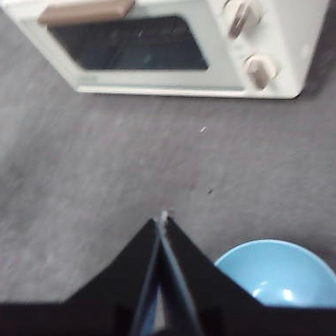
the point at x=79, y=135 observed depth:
620mm
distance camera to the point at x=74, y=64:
587mm
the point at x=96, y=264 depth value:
478mm
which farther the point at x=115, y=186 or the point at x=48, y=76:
the point at x=48, y=76
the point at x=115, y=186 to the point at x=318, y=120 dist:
269mm
